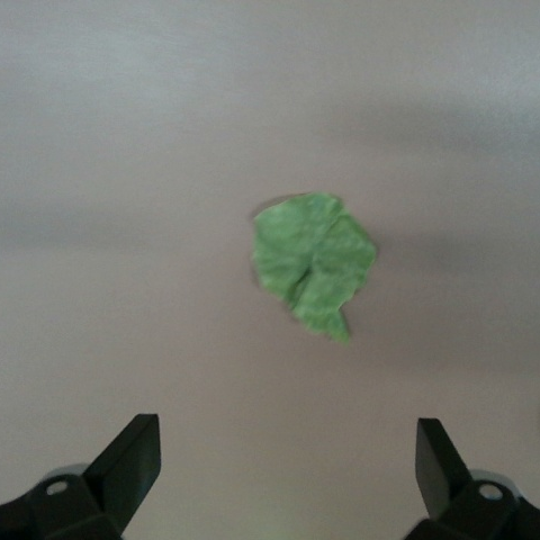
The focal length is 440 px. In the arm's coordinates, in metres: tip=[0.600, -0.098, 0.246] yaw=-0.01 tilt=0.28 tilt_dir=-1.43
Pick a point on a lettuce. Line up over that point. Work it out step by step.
Lettuce: at (313, 262)
Going straight down, the gripper lands at: (292, 244)
Gap right in the picture ≈ 0.019 m
Gap up in the picture ≈ -0.019 m
Picture right, in the arm's axes = (cos(yaw), sin(yaw)) = (cos(-0.01), sin(-0.01)) = (1.000, -0.010)
Picture up, in the arm's axes = (-sin(yaw), cos(yaw)) = (0.010, 1.000)
Move = gap right × picture right + gap up × picture up = 0.019 × (1.000, -0.010) + (-0.019) × (0.010, 1.000) = (0.019, -0.019) m
New position = tip + move = (0.600, -0.098) + (0.019, -0.019) = (0.619, -0.117) m
Length of the move = √(0.019² + (-0.019)²) = 0.027 m
Already lined up (within 0.02 m)? 0.027 ≥ 0.02, so no
